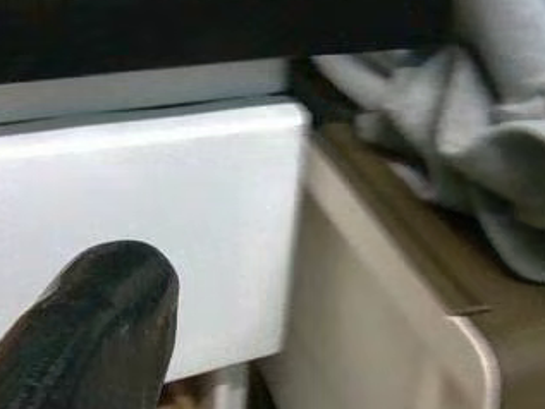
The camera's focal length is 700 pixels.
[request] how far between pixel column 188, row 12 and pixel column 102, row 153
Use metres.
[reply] 0.064 metres
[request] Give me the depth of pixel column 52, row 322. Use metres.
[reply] 0.074 metres
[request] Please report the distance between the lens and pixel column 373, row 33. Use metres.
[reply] 0.280 metres
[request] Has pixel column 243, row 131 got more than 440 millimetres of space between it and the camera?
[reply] no
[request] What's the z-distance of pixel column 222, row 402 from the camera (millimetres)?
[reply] 432 millimetres
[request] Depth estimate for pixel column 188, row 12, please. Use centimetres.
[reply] 25.0 centimetres
